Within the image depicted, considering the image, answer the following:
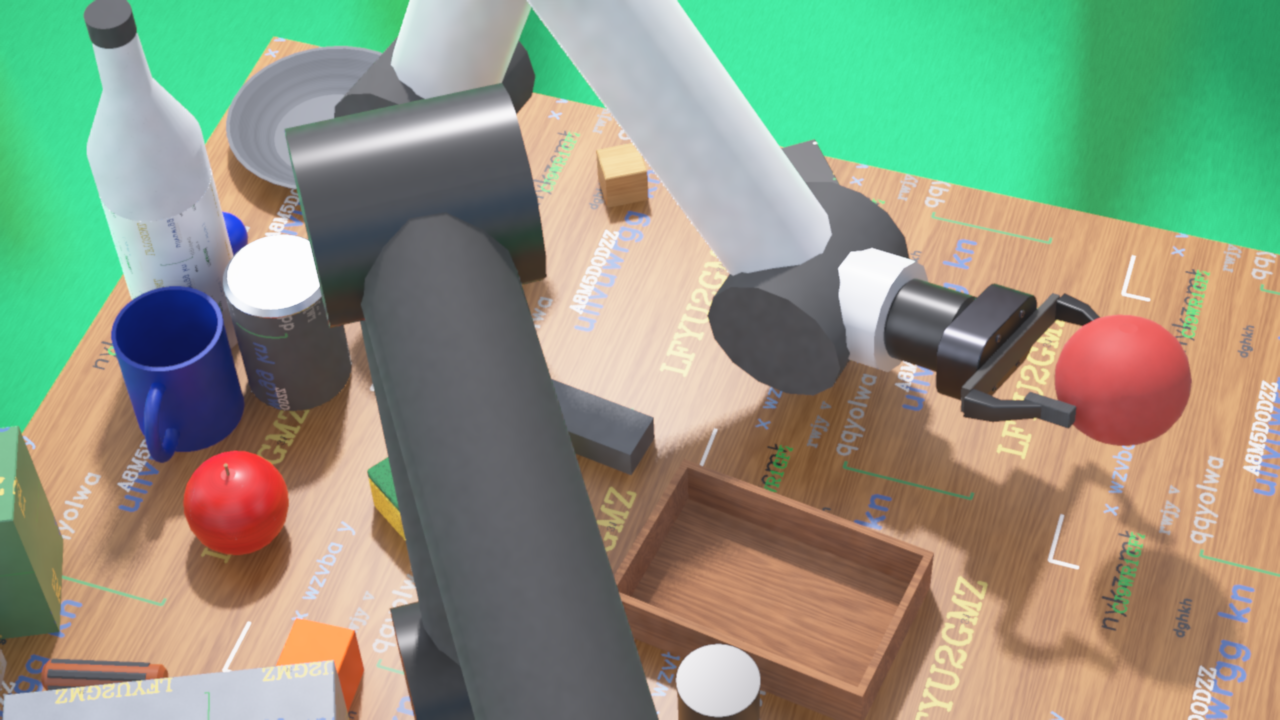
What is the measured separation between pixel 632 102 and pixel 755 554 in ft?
1.023

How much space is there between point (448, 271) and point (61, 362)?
1514 mm

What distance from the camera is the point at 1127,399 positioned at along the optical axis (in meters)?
1.412

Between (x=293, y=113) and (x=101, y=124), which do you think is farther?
(x=293, y=113)

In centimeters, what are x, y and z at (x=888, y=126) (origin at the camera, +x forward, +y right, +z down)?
(263.1, 28.2, -26.5)

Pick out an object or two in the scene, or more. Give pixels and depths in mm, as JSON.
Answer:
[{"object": "mug", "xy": [184, 391], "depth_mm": 1557}, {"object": "bottle", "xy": [152, 170], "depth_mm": 1510}]

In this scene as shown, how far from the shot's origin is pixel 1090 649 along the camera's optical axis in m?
1.481

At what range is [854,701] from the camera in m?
1.427

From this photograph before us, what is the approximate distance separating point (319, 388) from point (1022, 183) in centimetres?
117.6

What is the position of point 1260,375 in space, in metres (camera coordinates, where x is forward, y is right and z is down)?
(1.617, 0.433, 0.011)

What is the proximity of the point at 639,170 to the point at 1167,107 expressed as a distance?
1.105 m

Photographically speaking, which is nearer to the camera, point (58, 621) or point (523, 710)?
point (523, 710)

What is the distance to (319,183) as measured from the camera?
1.040 m

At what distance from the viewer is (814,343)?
4.957ft

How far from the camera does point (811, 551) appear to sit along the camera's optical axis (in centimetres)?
153.2

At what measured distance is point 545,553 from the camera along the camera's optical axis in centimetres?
96.5

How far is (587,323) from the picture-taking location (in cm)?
166.8

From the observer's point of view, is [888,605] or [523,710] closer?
[523,710]
